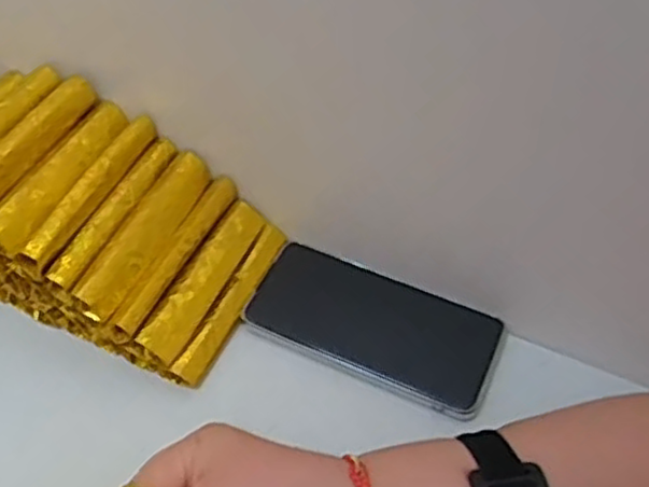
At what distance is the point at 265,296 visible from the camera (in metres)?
0.55

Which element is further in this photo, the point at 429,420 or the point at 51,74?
the point at 51,74

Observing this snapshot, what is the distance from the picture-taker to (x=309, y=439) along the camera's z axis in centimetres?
48.1

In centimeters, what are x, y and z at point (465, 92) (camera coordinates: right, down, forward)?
(7.9, -8.5, 43.1)

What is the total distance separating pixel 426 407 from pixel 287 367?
91 mm

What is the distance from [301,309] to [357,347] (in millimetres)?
48

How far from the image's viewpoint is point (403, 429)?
47.5 centimetres

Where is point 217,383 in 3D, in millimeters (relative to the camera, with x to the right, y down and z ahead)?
(-68, 89, 486)

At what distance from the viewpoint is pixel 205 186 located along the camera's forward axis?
52.5 cm

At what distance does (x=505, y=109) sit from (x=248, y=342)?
0.21 m

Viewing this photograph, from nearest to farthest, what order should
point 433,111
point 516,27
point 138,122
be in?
point 516,27
point 433,111
point 138,122

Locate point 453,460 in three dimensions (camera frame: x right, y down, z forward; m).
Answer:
(0.064, 0.108, 0.382)

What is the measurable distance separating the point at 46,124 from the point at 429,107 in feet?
0.81

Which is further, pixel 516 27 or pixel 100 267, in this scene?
pixel 100 267

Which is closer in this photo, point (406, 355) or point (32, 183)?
point (32, 183)

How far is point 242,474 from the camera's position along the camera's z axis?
14.41 inches

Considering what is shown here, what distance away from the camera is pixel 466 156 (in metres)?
0.46

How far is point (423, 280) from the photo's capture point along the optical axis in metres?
0.53

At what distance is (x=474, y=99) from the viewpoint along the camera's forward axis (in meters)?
0.43

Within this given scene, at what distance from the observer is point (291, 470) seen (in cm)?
37.2

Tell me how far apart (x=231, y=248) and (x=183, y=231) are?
3.9 cm

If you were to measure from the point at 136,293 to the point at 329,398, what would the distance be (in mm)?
139

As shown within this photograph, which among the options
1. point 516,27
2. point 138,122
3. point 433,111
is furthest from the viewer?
point 138,122
